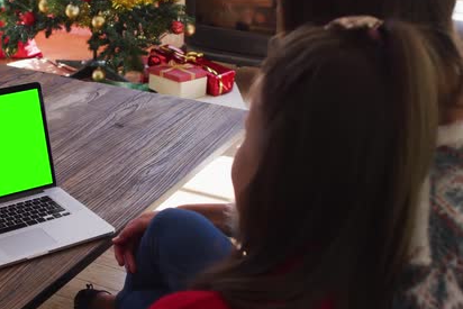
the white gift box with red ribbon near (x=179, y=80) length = 20 cm
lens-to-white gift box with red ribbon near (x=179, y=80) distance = 395 cm
